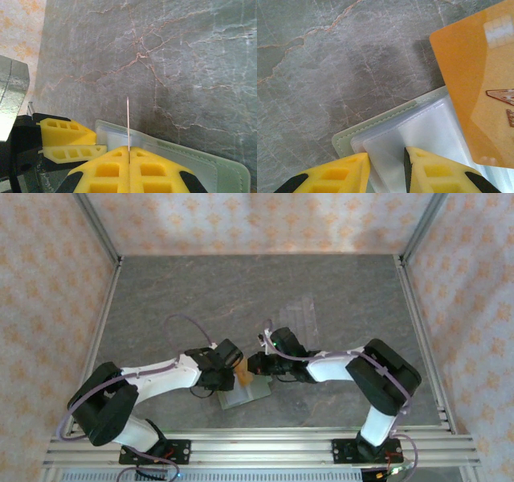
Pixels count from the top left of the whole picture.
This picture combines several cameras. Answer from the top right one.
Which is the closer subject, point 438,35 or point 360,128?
point 438,35

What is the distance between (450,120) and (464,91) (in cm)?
2.4

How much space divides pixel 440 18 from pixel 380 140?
7.8 cm

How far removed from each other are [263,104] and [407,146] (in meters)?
0.089

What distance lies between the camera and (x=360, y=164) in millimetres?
73

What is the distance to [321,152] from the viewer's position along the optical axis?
0.102 metres

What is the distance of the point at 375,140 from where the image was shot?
92 mm

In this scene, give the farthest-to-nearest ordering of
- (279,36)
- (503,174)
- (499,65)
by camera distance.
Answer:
1. (503,174)
2. (279,36)
3. (499,65)

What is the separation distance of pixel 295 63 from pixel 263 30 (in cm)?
2.3

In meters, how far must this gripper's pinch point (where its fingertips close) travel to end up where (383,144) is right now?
0.007

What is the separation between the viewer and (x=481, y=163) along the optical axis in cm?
9.0

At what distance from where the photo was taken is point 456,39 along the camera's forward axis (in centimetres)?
7.1

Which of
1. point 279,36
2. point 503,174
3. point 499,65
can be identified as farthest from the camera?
point 503,174

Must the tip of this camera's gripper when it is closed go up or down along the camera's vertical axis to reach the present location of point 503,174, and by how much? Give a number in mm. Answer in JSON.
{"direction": "down", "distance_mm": 19}

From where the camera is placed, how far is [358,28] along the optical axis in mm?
88

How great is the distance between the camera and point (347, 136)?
10.1 cm

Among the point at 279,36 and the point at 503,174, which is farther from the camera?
the point at 503,174

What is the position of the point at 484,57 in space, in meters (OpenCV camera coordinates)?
(0.044, -0.017, 0.067)

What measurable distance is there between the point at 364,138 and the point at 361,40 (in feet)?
0.186

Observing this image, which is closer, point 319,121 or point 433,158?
point 433,158

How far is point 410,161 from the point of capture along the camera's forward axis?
0.240 ft

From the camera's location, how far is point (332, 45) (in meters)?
0.089

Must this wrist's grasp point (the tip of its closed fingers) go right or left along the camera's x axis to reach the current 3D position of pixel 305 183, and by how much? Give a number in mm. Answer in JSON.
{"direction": "left", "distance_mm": 30}

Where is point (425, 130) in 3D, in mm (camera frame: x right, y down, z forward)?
(25, 20, 95)

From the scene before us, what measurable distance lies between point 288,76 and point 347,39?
0.133 ft

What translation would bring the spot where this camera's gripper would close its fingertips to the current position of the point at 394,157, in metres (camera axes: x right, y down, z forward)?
(0.005, 0.002, 0.001)

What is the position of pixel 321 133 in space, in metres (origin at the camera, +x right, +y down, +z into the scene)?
(-0.039, 0.023, 0.099)
